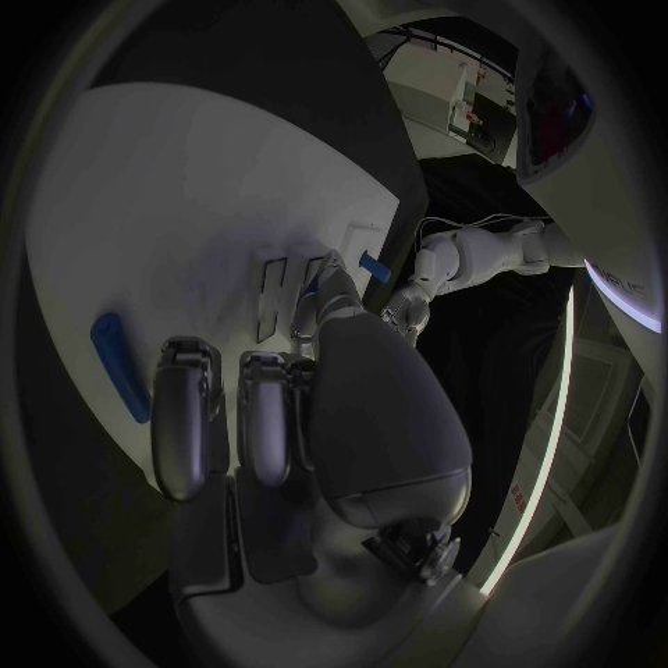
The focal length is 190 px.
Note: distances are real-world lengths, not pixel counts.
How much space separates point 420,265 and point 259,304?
0.32m

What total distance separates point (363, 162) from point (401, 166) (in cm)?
11.9

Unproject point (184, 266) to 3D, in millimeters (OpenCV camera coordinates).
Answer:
(-70, -26, 72)

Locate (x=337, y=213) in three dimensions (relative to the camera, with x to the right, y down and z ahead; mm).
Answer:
(7, -88, 158)

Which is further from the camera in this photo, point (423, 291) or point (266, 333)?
point (423, 291)

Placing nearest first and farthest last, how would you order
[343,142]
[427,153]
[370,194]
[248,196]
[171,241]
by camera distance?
[171,241]
[248,196]
[343,142]
[370,194]
[427,153]

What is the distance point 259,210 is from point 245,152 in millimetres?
29

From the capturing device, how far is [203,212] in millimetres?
69

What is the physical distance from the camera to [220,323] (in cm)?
10.8

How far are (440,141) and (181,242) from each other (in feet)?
4.83

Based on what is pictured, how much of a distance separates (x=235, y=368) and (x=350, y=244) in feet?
0.49

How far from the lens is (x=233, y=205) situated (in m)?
0.08

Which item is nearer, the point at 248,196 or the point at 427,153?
the point at 248,196

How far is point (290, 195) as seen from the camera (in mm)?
107

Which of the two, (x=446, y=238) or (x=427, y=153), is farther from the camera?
(x=427, y=153)

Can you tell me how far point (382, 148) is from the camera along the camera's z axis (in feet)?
0.53

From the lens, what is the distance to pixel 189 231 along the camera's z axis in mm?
67

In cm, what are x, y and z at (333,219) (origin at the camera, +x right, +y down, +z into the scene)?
(0.3, -8.3, 15.8)

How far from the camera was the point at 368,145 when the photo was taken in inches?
5.55

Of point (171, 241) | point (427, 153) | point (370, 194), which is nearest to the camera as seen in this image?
point (171, 241)

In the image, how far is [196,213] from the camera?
66mm

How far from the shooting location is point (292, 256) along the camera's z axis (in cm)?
12.2

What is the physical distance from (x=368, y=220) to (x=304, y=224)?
119 millimetres
